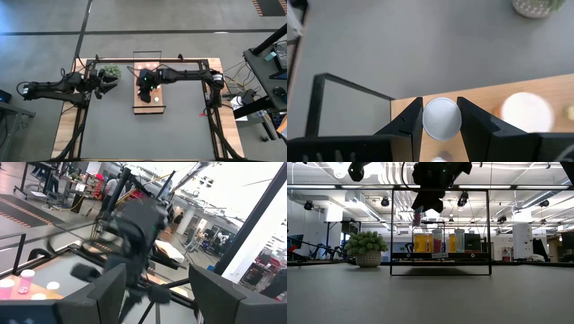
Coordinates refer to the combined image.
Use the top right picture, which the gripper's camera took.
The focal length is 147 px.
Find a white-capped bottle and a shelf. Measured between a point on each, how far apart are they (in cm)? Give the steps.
White-capped bottle: at (441, 119), depth: about 8.7 cm
Shelf: at (538, 87), depth: about 20.2 cm
Gap in the image plane: about 14.5 cm
Depth gap = 20.2 - 8.7 = 11.5 cm
Total distance = sqrt(gap in the image plane^2 + depth gap^2) = sqrt(14.5^2 + 11.5^2) = 18.5 cm
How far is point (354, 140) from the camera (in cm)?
3.5
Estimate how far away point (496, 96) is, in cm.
21.4
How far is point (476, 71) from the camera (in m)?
0.275
